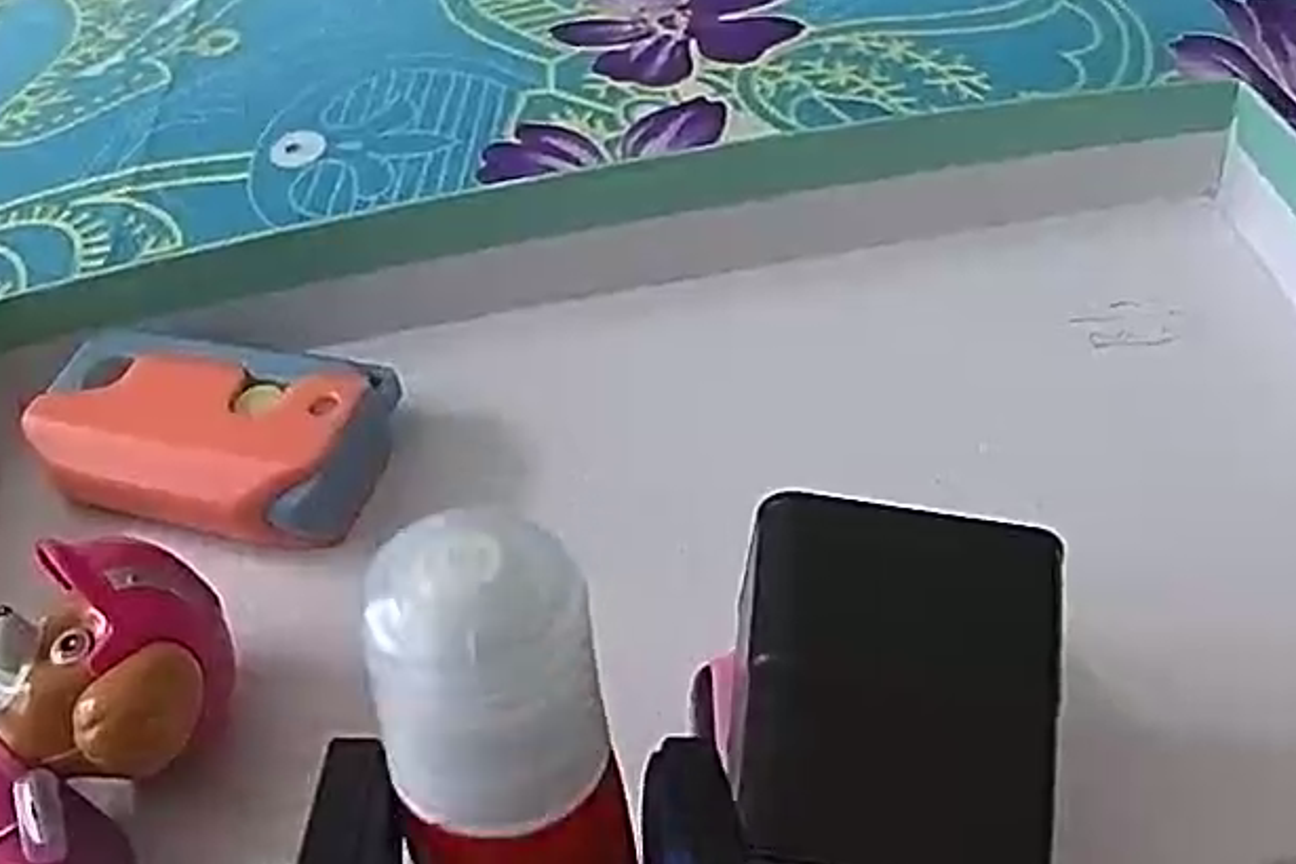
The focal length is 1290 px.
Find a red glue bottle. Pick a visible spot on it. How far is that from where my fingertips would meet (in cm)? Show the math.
Where the fingertips would meet: at (517, 802), depth ≈ 12.9 cm
Red glue bottle: at (470, 599), depth ≈ 9.5 cm
Ahead = object depth - fingertip depth = 9.5 - 12.9 = -3.4 cm
Right of the fingertips ≈ -0.4 cm
Down from the fingertips ≈ -2.5 cm
Straight-line distance = √(ahead² + right² + down²) = √((-3.4)² + (-0.4)² + (-2.5)²) = 4.2 cm
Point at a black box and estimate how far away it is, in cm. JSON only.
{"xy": [905, 637], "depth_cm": 15.2}
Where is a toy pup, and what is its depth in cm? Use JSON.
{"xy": [119, 675], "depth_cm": 18.7}
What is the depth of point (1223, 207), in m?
0.259
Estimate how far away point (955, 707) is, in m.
0.146
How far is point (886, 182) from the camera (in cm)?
26.0
